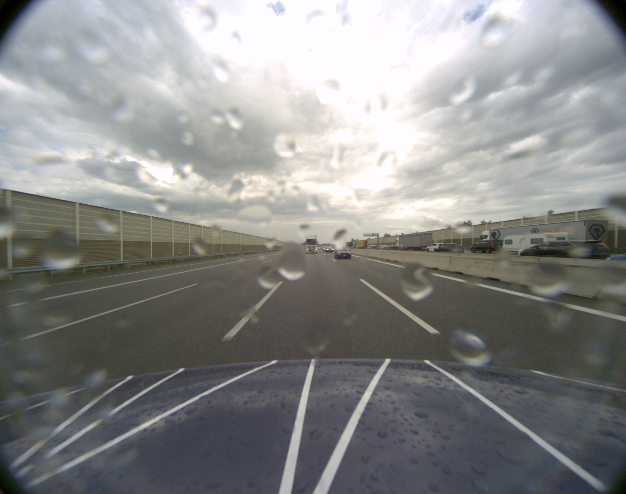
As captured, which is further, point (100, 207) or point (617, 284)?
point (100, 207)

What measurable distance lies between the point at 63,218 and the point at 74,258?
3.19 m

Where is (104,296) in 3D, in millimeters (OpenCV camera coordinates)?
(-7951, 1772, 8341)

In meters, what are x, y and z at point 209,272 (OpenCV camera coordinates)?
(-7.23, 1.62, 15.22)

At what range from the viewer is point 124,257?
22256mm

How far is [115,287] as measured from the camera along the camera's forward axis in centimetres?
1019

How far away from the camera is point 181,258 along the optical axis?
28791 millimetres

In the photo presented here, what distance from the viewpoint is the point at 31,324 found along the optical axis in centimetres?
528

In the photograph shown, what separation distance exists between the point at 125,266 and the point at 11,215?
8.89 meters

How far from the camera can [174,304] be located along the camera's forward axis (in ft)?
22.3

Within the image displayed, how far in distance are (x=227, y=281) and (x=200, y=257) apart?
29.8m

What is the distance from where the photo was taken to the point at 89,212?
18.9 metres

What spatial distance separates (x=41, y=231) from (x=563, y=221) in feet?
196

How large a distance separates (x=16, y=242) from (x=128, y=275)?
6.89 m

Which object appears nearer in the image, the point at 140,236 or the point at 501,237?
the point at 140,236

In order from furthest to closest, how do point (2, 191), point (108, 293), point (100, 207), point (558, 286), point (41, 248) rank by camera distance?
point (100, 207), point (41, 248), point (2, 191), point (108, 293), point (558, 286)

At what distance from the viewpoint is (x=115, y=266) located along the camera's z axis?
836 inches

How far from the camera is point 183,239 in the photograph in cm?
3247

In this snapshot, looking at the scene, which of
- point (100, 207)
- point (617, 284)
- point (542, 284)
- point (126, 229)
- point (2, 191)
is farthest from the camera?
point (126, 229)

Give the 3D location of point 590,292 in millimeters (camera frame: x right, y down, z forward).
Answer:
(6958, 1085, 5538)

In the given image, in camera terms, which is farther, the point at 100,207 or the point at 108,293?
the point at 100,207

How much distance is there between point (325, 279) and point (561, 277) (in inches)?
306

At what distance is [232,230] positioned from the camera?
5110 centimetres
